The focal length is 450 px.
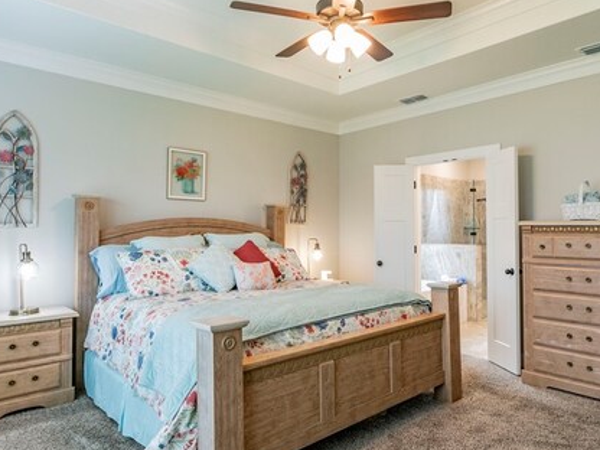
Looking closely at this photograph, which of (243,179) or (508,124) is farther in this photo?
(243,179)

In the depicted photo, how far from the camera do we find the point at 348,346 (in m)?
2.54

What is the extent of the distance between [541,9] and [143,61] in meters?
3.01

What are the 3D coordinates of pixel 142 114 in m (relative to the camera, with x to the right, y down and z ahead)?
(-1.40, -0.99, 4.08)

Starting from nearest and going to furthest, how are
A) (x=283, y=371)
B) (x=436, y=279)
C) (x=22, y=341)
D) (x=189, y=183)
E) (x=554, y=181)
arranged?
(x=283, y=371), (x=22, y=341), (x=554, y=181), (x=189, y=183), (x=436, y=279)

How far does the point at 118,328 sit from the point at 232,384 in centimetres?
127

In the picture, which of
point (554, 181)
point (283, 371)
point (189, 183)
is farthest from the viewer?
point (189, 183)

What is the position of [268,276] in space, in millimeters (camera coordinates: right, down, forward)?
(-242, 409, 3618)

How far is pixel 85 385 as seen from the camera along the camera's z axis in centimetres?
346

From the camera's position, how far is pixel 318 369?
2.40 meters

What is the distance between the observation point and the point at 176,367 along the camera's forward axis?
7.08ft

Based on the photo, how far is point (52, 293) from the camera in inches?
142

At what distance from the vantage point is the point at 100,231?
3.74 m

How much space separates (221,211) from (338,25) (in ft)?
8.22

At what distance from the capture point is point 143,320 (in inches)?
105

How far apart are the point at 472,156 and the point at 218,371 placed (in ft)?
10.7

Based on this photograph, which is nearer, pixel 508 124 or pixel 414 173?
pixel 508 124

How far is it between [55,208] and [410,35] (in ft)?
10.3

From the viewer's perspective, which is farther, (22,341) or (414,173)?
(414,173)

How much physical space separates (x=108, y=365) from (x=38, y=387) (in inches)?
22.4

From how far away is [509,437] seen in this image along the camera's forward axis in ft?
8.55

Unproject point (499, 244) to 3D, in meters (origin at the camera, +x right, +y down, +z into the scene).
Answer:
(1.78, 0.17, 3.88)

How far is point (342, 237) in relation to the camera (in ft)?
18.5
